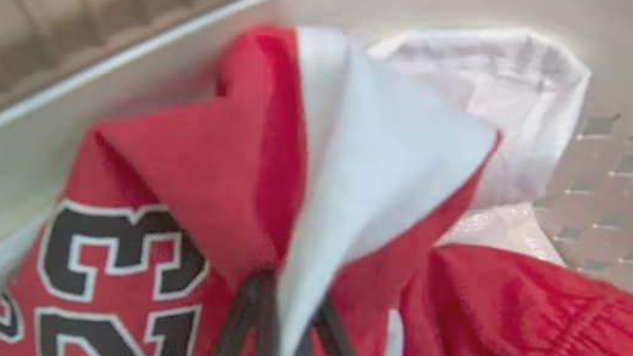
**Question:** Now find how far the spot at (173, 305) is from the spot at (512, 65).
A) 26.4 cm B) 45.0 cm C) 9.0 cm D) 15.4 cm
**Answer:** C

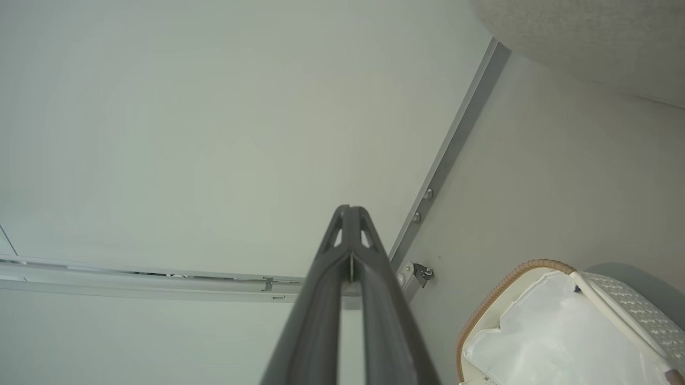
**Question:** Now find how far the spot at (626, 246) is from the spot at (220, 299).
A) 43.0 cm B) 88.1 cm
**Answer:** B

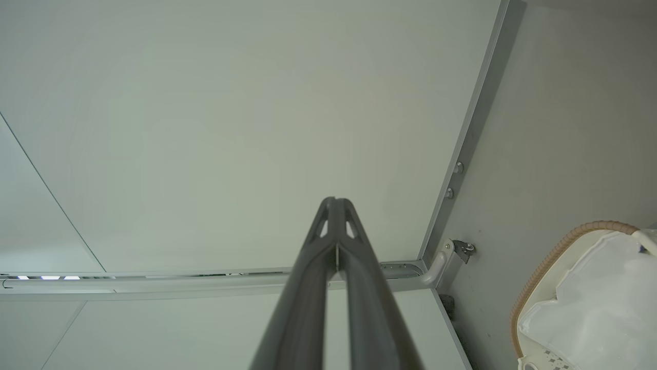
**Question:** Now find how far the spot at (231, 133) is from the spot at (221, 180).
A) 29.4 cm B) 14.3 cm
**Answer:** B

